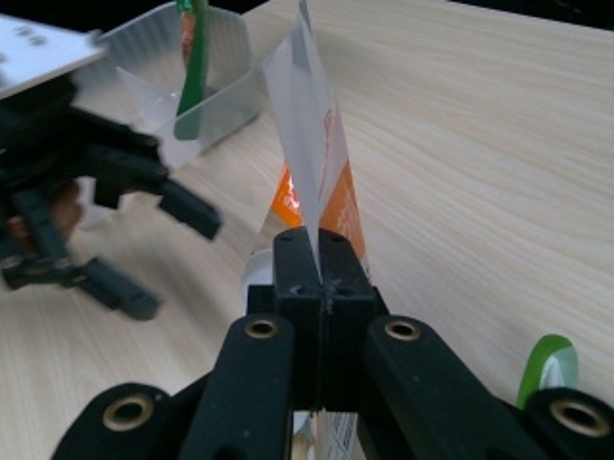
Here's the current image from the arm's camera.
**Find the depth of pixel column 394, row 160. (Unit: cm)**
34.7 centimetres.

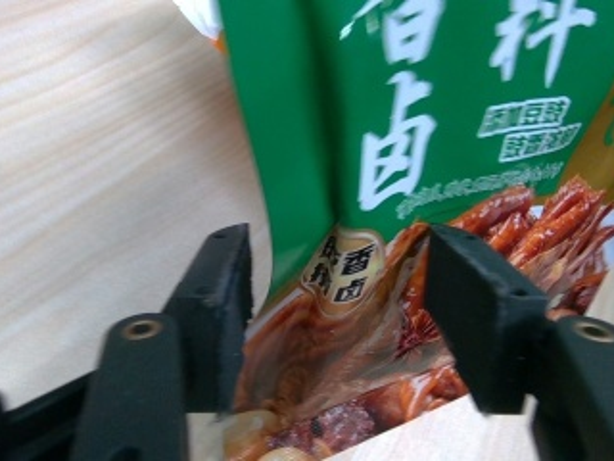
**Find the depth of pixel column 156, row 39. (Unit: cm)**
23.6 centimetres.

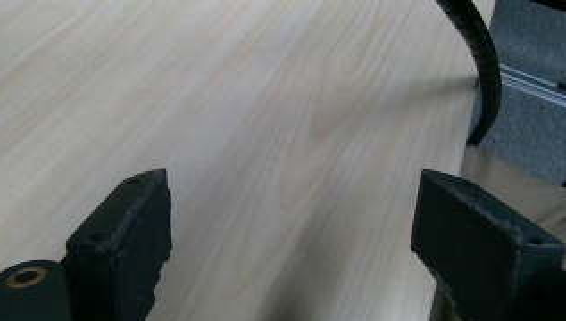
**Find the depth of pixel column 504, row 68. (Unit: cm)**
125.4 centimetres.

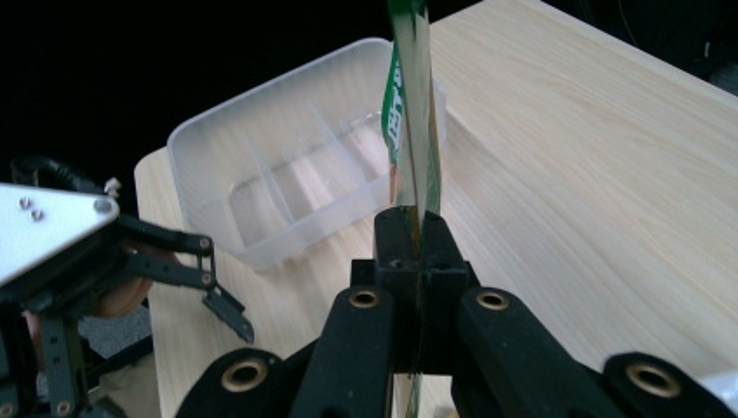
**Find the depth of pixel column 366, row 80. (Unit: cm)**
42.4 centimetres.

